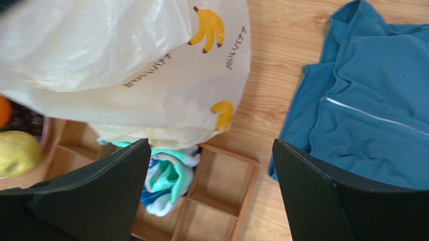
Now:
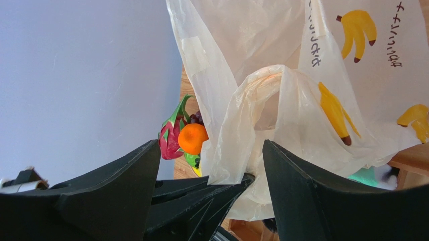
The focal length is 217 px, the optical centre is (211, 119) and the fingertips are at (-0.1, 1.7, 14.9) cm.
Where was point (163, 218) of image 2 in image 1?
out of view
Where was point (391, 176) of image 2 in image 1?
[197, 154]
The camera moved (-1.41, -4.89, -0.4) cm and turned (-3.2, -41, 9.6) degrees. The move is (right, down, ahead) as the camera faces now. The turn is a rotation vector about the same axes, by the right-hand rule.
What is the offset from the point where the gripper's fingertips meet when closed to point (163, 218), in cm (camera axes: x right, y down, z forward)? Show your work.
Match in image 1: out of view, so can't triangulate
Estimated depth ≈ 16.3 cm
Right of the camera = (x - centre x) · depth / focal length = (163 - 211) · 16.3 / 217 = -3.6 cm
Down from the camera = (y - centre y) · depth / focal length = (218 - 119) · 16.3 / 217 = 7.4 cm
From the fingertips = (right, down, depth) - fingertips = (-3.6, 7.4, 16.3) - (-0.1, 1.7, 14.9) = (-3.5, 5.7, 1.4) cm
Between the fingers? no
